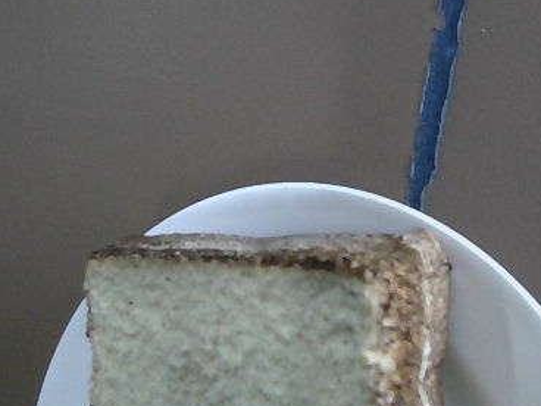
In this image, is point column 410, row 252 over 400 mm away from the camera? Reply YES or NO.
NO.
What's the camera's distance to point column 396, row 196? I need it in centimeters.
23.1 cm.
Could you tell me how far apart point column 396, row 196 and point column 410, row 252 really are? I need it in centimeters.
6.0 cm.
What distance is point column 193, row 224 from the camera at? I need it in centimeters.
23.0 cm.
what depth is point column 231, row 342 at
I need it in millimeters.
162 mm.
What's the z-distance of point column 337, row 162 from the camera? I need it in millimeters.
244 mm.
